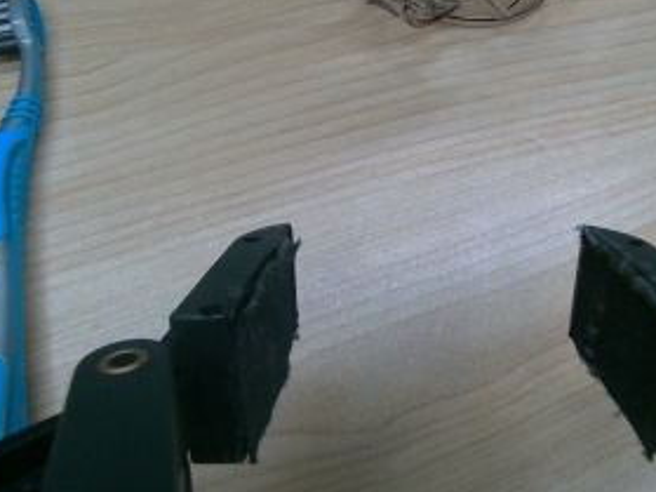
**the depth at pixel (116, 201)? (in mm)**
Close to 152 mm.

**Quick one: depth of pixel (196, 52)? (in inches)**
Depth: 7.1 in.

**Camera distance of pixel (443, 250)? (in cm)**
Maybe 14.1 cm.

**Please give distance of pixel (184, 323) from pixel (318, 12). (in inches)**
Somewhere around 6.1 in.

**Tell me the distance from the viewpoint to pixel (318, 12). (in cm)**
Estimated at 19.1 cm.

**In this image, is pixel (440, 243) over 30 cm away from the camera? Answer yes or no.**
No

